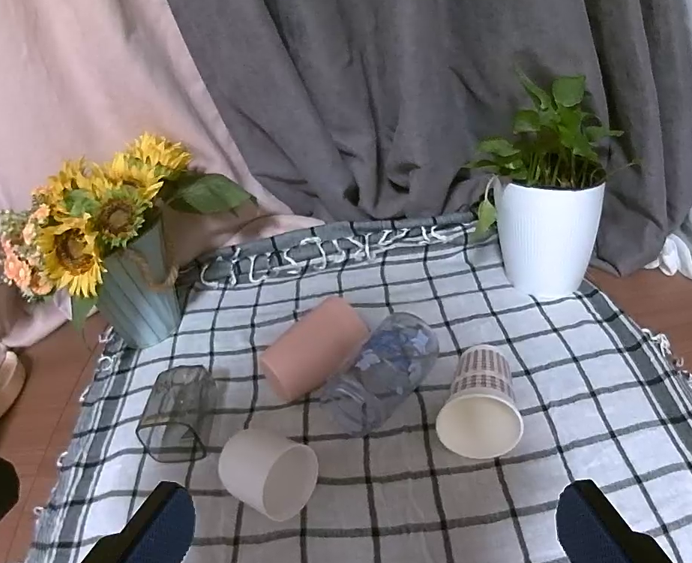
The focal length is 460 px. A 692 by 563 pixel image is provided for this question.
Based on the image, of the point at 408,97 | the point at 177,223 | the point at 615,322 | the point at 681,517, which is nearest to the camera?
the point at 681,517

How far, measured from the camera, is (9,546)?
1.150ft

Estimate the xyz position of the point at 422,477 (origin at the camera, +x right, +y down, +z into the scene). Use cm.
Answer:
(6.5, 16.7, 36.6)

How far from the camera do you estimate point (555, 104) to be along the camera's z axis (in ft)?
1.622

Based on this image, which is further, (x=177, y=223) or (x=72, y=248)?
(x=177, y=223)

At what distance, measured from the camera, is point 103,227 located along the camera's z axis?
18.10 inches

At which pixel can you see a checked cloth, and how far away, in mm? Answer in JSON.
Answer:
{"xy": [405, 560], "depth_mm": 302}

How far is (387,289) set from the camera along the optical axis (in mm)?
627

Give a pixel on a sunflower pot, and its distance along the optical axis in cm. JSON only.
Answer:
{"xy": [139, 297], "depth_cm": 57.1}

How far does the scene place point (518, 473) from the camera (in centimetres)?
35.0

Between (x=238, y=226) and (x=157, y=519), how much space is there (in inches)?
26.21

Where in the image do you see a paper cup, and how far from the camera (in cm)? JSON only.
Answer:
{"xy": [480, 402], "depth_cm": 34.8}

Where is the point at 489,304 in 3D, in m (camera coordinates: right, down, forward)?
(0.179, 0.026, 0.561)

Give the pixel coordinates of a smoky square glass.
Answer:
(176,413)

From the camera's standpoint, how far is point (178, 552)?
0.094 meters

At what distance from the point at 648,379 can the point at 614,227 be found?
10.12 inches

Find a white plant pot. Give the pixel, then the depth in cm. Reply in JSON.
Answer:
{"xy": [548, 245], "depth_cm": 50.9}

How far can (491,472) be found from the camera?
357mm

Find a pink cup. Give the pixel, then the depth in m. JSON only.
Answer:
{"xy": [313, 346], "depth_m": 0.467}

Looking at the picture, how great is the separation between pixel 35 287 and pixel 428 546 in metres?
0.493

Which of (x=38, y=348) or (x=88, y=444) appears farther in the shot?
(x=38, y=348)

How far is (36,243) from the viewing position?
0.433 m

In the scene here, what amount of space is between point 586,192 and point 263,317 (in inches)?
17.24
